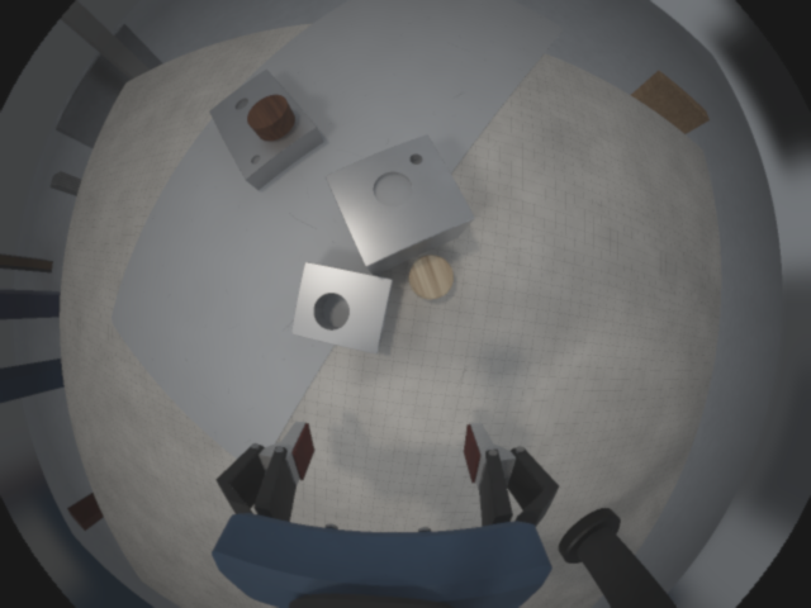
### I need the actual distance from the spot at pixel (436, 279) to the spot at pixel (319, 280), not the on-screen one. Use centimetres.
8.2

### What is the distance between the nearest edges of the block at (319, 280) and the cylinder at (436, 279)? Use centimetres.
1.2

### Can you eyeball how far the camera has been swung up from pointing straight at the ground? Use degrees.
1

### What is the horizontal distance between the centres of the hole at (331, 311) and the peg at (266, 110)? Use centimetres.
17.1

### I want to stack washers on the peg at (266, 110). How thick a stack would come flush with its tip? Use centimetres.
2.1

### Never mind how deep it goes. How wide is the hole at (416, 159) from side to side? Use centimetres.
0.8

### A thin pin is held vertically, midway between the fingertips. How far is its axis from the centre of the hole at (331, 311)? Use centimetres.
8.7

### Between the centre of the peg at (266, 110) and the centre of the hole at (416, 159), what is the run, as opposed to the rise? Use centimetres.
13.4

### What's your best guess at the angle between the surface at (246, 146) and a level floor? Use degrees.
0

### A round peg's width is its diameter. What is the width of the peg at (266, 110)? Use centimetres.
3.7

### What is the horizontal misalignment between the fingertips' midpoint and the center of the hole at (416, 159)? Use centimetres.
17.6

